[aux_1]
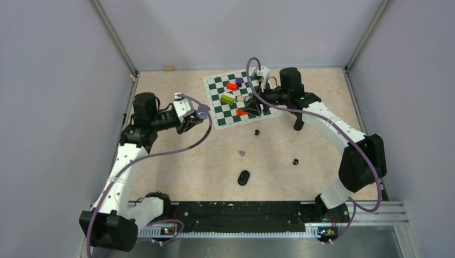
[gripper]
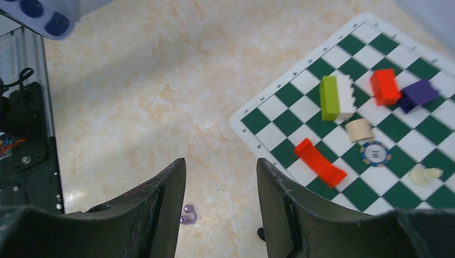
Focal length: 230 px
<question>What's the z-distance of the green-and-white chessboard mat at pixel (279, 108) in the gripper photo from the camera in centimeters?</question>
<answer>Roughly 39.5cm.</answer>
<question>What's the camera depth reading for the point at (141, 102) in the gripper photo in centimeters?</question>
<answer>About 45.2cm.</answer>
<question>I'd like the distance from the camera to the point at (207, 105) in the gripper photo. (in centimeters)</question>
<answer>About 42.4cm.</answer>
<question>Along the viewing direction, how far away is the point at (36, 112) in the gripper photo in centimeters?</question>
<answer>I'd say 47.6cm.</answer>
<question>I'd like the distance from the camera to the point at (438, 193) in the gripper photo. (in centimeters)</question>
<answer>About 31.2cm from the camera.</answer>
